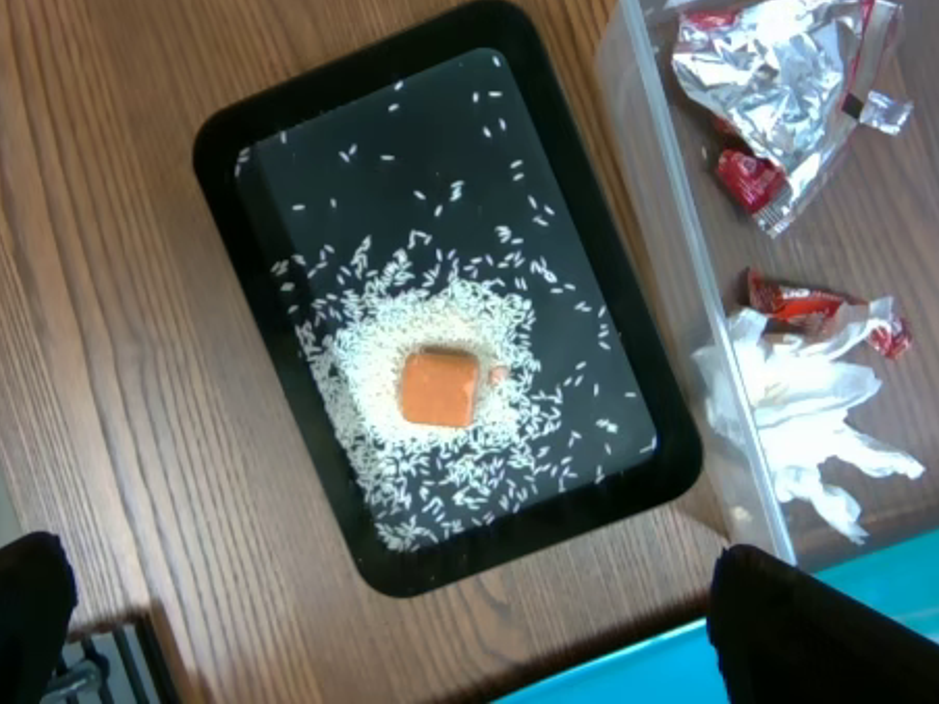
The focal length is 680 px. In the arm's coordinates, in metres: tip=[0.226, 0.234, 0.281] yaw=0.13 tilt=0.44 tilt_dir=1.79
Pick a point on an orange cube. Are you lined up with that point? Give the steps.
Orange cube: pixel (439, 381)
Spot straight below the gripper: (410, 385)
Gap right in the image ≈ 0.016 m
Gap up in the image ≈ 0.003 m
Image right, in the arm's axes = (cos(yaw), sin(yaw)) = (cos(0.13), sin(0.13)) = (0.992, 0.130)
Image up, in the arm's axes = (-sin(yaw), cos(yaw)) = (-0.130, 0.992)
Move = gap right * image right + gap up * image up = 0.016 * (0.992, 0.130) + 0.003 * (-0.130, 0.992) = (0.015, 0.005) m
New position = tip + move = (0.226, 0.234) + (0.015, 0.005) = (0.241, 0.239) m
Distance to move = sqrt(0.015^2 + 0.005^2) = 0.016 m
Lined up (within 0.02 m)? 0.016 < 0.02, so yes
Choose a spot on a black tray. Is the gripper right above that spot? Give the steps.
Black tray: pixel (489, 28)
Spot straight below the gripper: (410, 385)
Gap right in the image ≈ 0.040 m
Gap up in the image ≈ 0.193 m
Image right, in the arm's axes = (cos(yaw), sin(yaw)) = (cos(0.13), sin(0.13)) = (0.992, 0.130)
Image up, in the arm's axes = (-sin(yaw), cos(yaw)) = (-0.130, 0.992)
Move = gap right * image right + gap up * image up = 0.040 * (0.992, 0.130) + 0.193 * (-0.130, 0.992) = (0.015, 0.197) m
New position = tip + move = (0.226, 0.234) + (0.015, 0.197) = (0.241, 0.431) m
Distance to move = sqrt(0.015^2 + 0.197^2) = 0.198 m
Lined up (within 0.02 m)? 0.198 >= 0.02, so no
